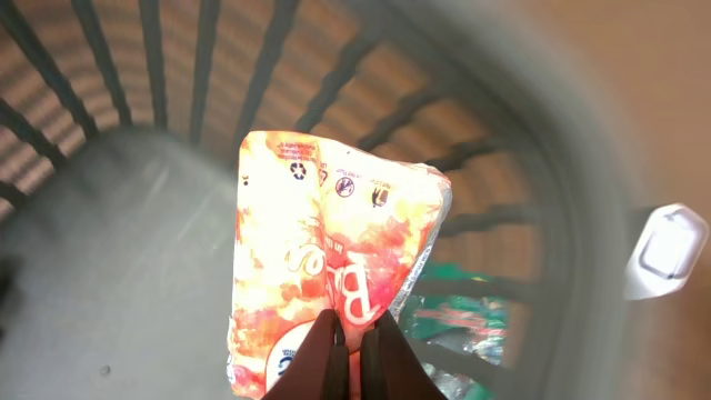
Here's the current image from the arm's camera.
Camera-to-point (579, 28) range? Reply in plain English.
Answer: About 15.4 inches from the camera.
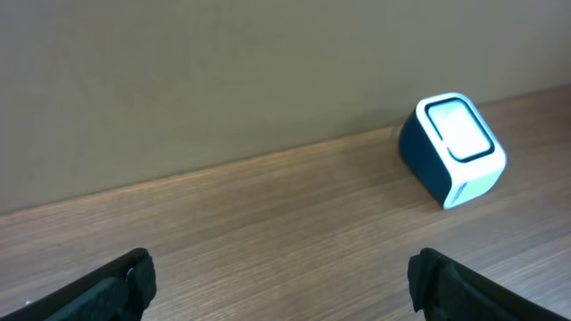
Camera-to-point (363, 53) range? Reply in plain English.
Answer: About 13.6 inches from the camera.
